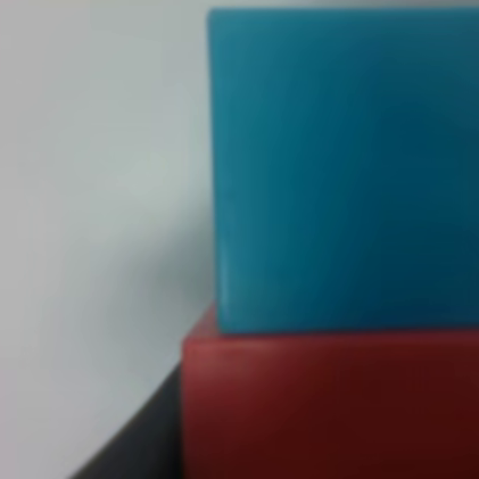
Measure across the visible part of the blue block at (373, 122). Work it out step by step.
Actual size ≈ 4.5 cm
Opposite edges: (373, 11), (374, 328)
Apparent size = √((374 - 373)² + (328 - 11)²) = 317 px
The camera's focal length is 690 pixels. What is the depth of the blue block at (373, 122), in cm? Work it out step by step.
Depth = focal length × actual size / apparent size = 690 × 4.5 / 317 = 9.8 cm
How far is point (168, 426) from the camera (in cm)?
10.8
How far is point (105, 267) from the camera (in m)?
0.188
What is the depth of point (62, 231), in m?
0.187
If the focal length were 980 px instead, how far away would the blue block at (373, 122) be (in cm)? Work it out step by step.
Depth = focal length × actual size / apparent size = 980 × 4.5 / 317 = 13.9 cm
